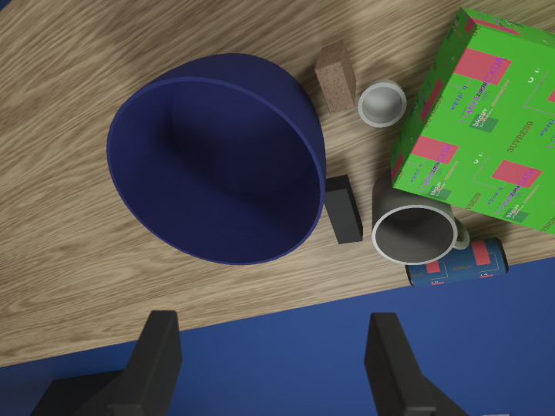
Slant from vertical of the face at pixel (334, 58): 1°
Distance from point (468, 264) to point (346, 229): 18 cm
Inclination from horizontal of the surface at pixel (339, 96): 0°
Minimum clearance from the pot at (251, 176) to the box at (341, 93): 2 cm
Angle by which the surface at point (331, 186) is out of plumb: 1°
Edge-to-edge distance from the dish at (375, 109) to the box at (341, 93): 1 cm
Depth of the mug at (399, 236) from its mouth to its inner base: 9 cm
